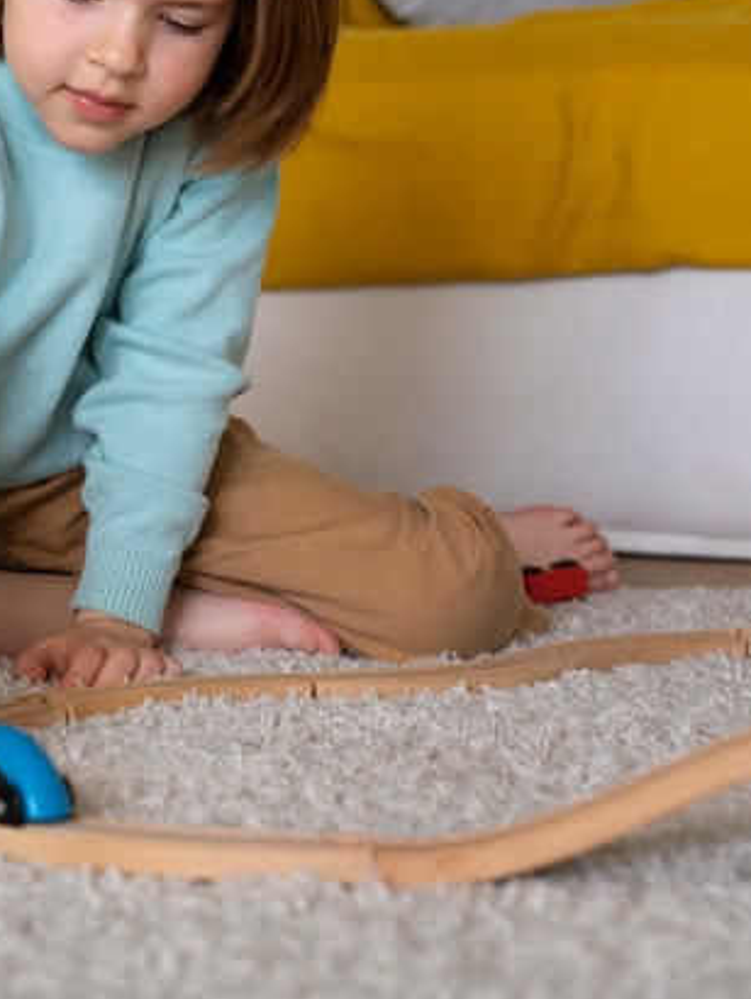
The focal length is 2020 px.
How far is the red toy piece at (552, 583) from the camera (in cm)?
138.1
